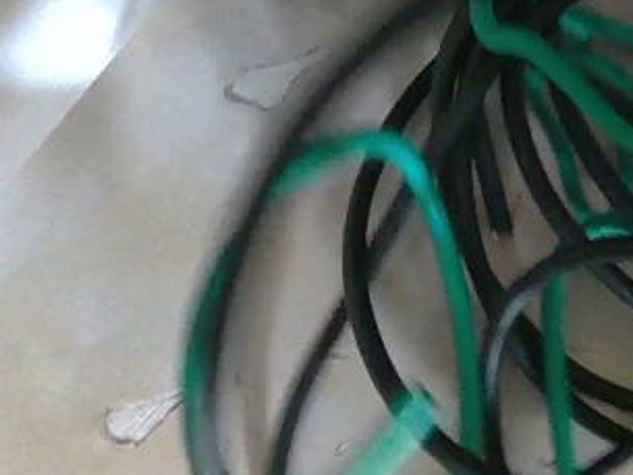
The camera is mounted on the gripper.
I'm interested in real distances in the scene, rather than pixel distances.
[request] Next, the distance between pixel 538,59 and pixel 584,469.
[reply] 0.059 m
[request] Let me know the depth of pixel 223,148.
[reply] 0.123 m
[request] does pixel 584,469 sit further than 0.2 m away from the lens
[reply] no
